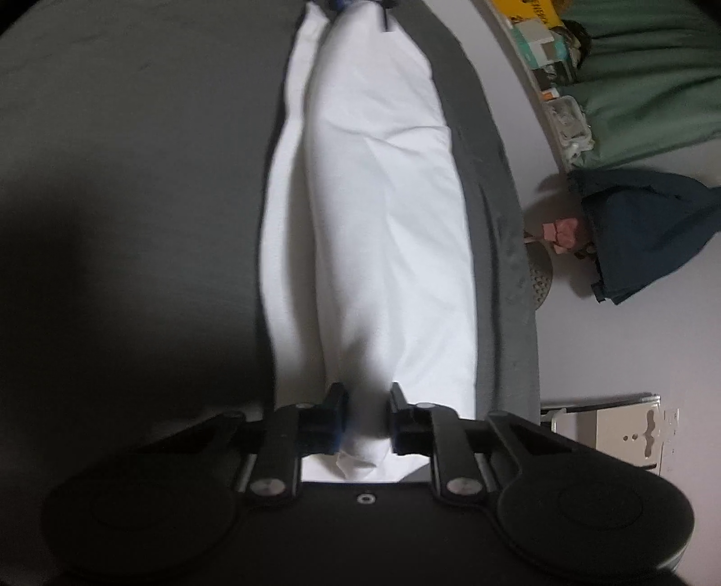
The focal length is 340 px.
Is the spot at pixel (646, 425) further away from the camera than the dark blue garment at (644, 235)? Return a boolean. True
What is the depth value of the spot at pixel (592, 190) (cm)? Roughly 105.0 centimetres.
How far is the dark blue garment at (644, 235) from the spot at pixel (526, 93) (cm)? Around 70.1 centimetres.
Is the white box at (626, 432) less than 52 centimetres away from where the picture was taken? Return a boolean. False
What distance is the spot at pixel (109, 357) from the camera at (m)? That's 0.093 metres.
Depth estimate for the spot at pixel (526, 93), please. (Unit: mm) I'd say 762 millimetres.
